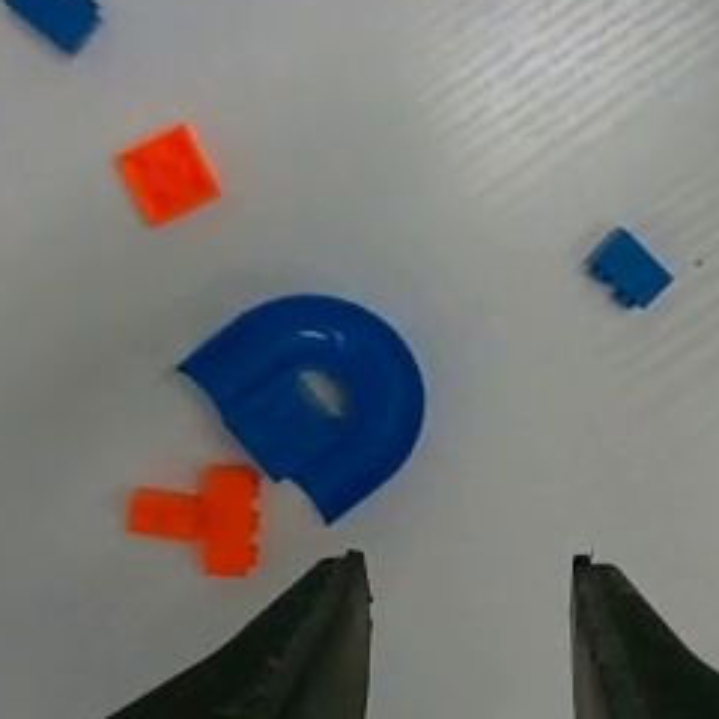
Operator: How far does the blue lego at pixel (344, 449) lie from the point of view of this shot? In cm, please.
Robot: The depth is 25.0 centimetres.
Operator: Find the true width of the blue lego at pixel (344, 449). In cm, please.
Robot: Somewhere near 3.8 centimetres.
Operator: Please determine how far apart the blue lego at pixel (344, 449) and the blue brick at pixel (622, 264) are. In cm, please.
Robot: It comes to 7.1 centimetres.
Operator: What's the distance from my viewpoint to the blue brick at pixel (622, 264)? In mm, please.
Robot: 252 millimetres or so.
